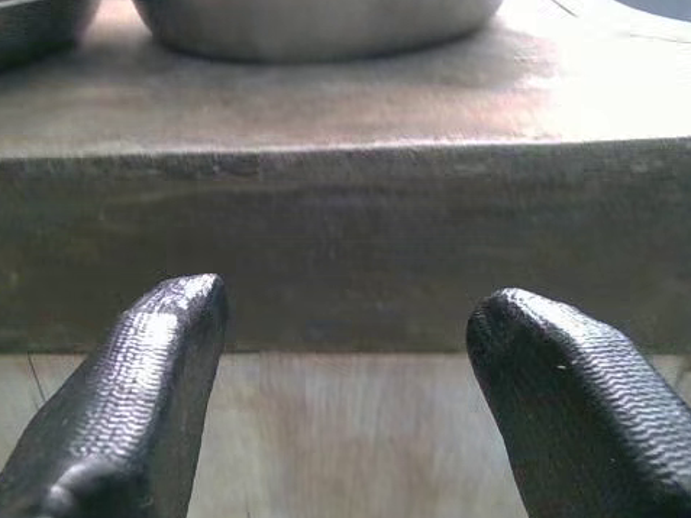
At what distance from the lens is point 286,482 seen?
0.908 feet

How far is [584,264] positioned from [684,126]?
1.75 inches

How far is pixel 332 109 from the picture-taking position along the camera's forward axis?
18.1cm

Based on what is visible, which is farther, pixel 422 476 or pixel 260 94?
pixel 422 476

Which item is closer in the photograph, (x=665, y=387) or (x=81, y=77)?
(x=665, y=387)

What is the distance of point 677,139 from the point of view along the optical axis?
0.508ft

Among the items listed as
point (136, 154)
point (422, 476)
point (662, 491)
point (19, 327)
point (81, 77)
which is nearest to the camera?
point (662, 491)

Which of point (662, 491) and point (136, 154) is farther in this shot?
point (136, 154)

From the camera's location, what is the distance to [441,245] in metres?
0.172

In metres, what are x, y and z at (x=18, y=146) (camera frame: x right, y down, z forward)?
(-0.094, -0.032, 0.165)

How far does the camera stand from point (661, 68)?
20.1cm

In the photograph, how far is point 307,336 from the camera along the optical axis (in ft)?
0.635

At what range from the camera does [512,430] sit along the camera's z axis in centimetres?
8.9

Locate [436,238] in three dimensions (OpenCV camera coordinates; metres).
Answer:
(0.026, -0.006, 0.171)

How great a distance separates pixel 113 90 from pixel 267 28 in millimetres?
59

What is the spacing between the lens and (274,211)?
0.545 feet

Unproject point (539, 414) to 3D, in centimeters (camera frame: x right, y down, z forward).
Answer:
(2.6, 2.1, 8.0)

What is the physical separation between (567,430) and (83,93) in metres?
0.193

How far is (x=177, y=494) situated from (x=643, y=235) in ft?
0.485

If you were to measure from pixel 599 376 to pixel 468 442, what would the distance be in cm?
19.7

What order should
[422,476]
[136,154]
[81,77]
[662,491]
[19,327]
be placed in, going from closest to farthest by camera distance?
[662,491] → [136,154] → [19,327] → [81,77] → [422,476]

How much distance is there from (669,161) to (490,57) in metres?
0.086

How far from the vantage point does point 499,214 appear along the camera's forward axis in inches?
6.55
